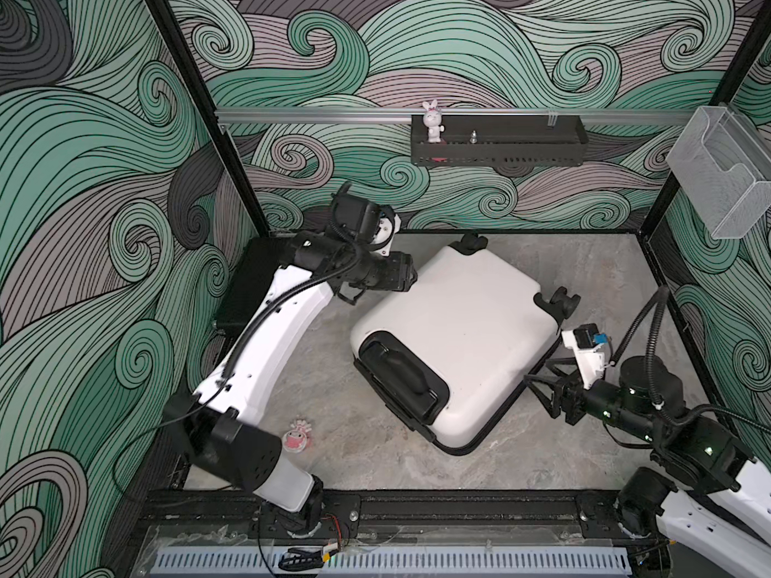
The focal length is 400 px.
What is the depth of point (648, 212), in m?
1.222
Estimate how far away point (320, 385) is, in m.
0.923
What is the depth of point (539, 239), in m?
1.232
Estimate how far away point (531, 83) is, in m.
0.929
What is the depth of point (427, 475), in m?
0.796
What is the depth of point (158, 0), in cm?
77.5
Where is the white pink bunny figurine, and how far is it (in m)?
(432, 116), 0.901 m
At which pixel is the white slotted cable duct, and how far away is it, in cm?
(253, 559), 70.9 cm
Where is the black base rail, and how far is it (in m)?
(349, 514), 0.744 m
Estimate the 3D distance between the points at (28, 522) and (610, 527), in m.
0.908
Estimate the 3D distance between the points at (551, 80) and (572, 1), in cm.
15.8
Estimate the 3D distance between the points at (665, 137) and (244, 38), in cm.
102.9
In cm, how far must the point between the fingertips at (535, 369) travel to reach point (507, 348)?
6.7
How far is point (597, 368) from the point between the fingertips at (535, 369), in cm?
11.7
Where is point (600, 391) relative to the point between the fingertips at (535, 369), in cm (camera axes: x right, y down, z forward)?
7.2, 0.6, -10.0
